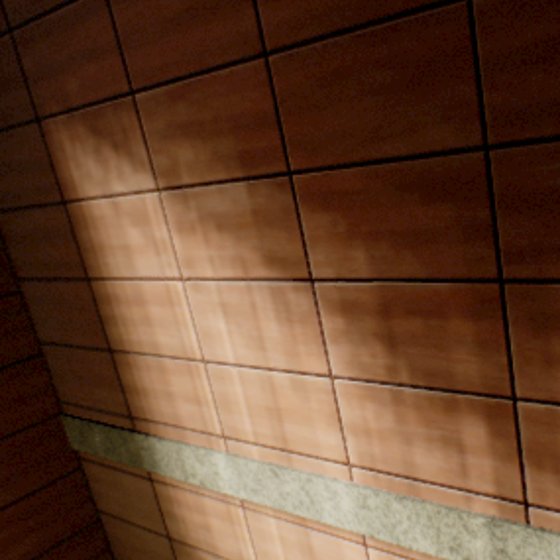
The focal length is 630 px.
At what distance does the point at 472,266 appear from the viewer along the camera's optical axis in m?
2.39

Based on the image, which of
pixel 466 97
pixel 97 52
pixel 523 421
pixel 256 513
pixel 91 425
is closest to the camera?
pixel 466 97

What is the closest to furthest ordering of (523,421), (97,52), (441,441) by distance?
1. (523,421)
2. (441,441)
3. (97,52)

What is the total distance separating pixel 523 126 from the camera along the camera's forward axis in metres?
2.10

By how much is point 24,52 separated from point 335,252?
2.45 m

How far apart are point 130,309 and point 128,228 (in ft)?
1.81

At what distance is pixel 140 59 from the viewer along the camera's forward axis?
3.48 meters

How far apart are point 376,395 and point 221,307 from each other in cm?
108

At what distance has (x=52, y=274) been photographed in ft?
15.9

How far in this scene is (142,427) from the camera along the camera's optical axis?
463 cm

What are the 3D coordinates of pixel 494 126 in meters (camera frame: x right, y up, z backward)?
(0.77, 0.54, -2.18)

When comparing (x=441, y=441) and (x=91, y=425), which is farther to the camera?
(x=91, y=425)

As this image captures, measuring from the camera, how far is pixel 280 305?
10.7 ft

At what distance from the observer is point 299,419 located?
3.40 meters

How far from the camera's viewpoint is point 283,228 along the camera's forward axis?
3.08 meters

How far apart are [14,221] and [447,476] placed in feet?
11.9

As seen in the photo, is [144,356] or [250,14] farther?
[144,356]

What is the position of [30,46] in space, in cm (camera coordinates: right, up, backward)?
(-136, 132, -415)

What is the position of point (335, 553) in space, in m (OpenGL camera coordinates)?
(0.32, -1.58, -3.52)

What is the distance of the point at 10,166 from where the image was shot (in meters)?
4.76

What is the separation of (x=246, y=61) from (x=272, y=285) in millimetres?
1038

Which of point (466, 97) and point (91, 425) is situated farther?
point (91, 425)

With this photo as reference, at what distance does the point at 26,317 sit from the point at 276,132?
312 centimetres
